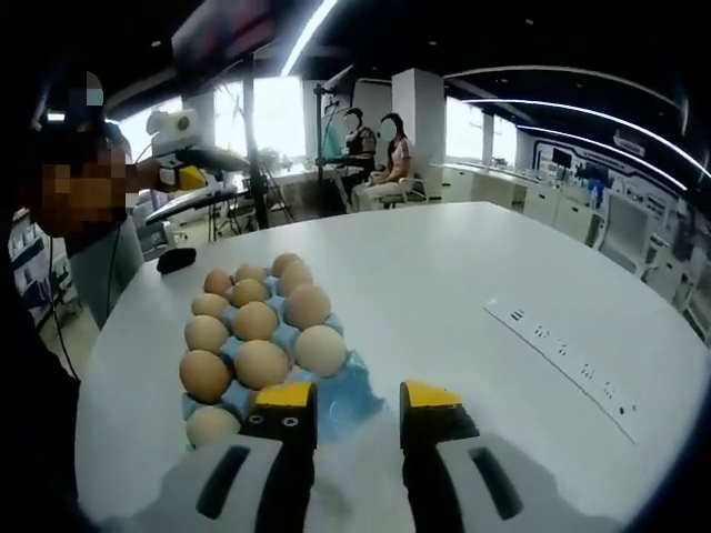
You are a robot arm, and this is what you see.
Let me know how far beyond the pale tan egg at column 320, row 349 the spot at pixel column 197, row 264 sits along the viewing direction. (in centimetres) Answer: The spot at pixel column 197, row 264 sits 22.5 centimetres further back.
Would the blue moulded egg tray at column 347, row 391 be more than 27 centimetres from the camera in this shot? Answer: No.
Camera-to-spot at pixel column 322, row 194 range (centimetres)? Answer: Roughly 202.4 centimetres from the viewpoint.
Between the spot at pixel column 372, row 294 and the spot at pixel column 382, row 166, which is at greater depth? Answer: Looks like the spot at pixel column 382, row 166.
